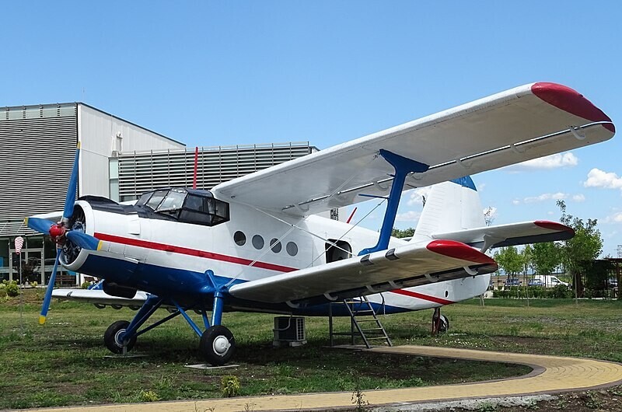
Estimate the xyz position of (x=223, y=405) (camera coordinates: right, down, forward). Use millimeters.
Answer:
(-1000, 2280, 7277)

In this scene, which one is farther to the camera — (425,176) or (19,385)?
(425,176)

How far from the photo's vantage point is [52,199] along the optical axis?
44906 mm

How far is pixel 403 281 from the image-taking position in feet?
37.0

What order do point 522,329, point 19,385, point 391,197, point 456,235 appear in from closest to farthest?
1. point 19,385
2. point 391,197
3. point 456,235
4. point 522,329

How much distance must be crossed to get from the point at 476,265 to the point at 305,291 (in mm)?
3570

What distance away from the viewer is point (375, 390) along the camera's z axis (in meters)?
8.41

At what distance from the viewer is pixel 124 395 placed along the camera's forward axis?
806 cm

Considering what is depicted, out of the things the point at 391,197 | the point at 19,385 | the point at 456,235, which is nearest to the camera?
the point at 19,385

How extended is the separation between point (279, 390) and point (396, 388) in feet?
5.21

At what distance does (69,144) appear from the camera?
4547 cm

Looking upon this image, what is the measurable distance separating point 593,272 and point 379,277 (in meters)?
44.5

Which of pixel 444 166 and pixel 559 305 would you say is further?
pixel 559 305

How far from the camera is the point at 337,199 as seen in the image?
1370cm

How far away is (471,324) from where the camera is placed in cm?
2130

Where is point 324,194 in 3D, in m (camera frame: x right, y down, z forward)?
(0.29, -0.24, 13.50)

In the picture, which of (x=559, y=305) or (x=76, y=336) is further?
(x=559, y=305)

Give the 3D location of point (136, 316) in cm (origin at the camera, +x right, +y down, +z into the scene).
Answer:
(-365, 232, 1330)

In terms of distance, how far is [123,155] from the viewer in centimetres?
4697

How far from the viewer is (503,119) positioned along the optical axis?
9484 mm

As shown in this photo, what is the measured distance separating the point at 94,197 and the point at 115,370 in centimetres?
306

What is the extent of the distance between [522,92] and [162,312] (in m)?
23.5

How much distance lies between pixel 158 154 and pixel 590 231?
111 feet
